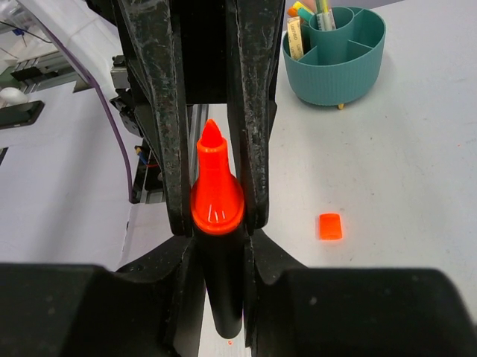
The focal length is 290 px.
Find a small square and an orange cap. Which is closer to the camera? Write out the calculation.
Small square: pixel (330, 222), depth ≈ 36.8 cm
Orange cap: pixel (218, 202), depth ≈ 8.3 cm
Comparison: 8.3 < 36.8
Closer to the camera: orange cap
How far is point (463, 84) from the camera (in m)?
0.437
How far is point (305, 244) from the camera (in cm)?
37.2
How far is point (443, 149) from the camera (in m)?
0.390
